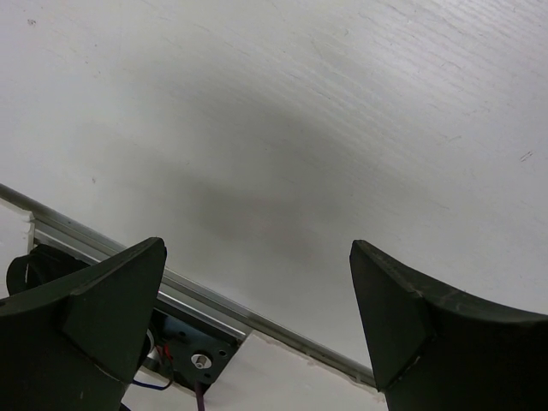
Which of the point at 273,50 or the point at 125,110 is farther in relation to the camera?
the point at 125,110

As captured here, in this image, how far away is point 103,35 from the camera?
0.20m

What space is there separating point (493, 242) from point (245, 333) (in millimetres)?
205

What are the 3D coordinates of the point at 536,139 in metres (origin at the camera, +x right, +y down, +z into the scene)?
(0.147, -0.038, 0.182)

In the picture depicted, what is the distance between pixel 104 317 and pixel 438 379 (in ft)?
0.29

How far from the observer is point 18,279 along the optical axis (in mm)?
292

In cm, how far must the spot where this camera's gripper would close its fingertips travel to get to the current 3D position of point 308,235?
9.4

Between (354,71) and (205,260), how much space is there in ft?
0.57

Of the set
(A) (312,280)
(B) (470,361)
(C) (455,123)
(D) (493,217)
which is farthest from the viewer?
(A) (312,280)

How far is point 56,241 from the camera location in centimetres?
28.9

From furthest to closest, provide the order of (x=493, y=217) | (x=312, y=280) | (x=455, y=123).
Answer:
1. (x=312, y=280)
2. (x=493, y=217)
3. (x=455, y=123)

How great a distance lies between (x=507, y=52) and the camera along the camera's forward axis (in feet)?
0.55

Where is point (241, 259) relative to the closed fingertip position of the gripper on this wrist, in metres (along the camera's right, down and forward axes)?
(-0.014, 0.022, 0.109)

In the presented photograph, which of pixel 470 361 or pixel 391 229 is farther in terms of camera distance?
pixel 391 229

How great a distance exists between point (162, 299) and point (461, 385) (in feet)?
0.89

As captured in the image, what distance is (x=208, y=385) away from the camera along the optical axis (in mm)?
336

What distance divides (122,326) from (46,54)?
0.638 feet

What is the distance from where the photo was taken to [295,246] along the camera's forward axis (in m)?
0.24

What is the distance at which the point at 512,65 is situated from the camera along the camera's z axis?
0.553 feet

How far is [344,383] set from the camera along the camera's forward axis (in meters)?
0.30

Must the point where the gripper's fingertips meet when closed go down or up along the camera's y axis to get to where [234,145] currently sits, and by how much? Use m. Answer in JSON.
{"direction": "up", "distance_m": 0.057}

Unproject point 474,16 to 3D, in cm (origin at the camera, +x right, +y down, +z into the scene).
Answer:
(10.1, -9.4, 16.2)

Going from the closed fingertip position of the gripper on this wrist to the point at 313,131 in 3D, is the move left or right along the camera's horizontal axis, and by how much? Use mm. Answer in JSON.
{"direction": "right", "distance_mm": 33}

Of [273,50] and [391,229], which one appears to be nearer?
[273,50]

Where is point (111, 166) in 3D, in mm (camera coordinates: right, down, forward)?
(-113, -31, 242)

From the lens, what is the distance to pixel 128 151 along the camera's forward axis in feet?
0.77
